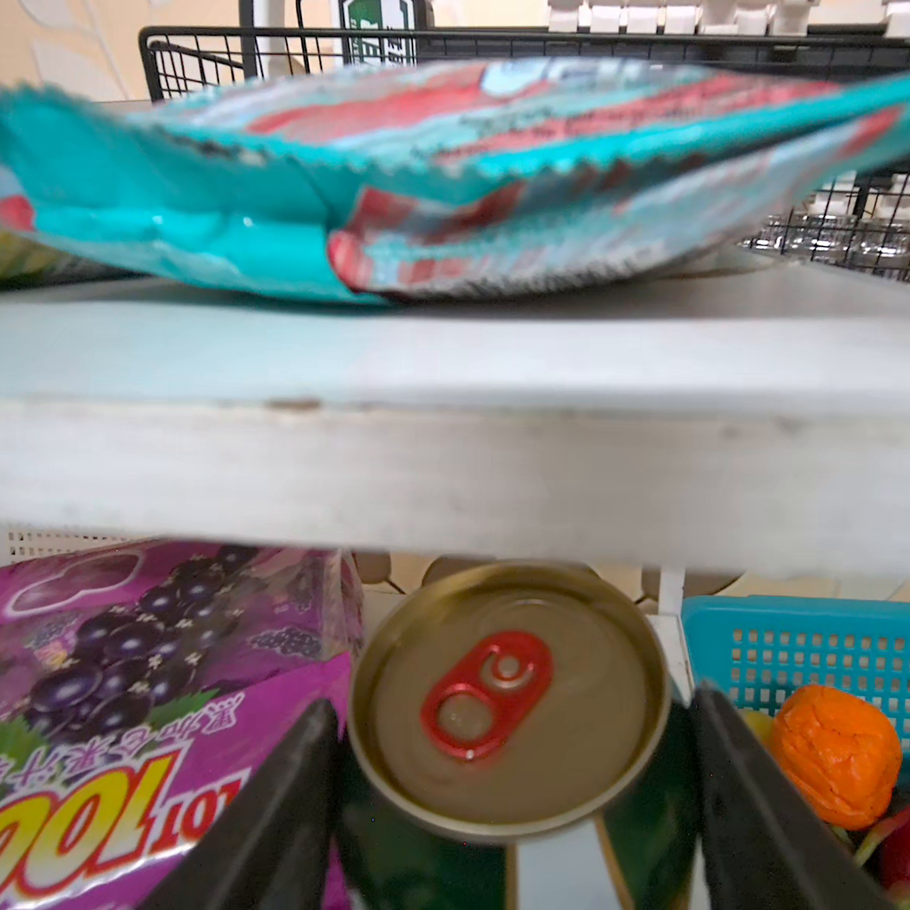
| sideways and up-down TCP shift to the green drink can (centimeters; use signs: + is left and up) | [-0.1, 1.4] |
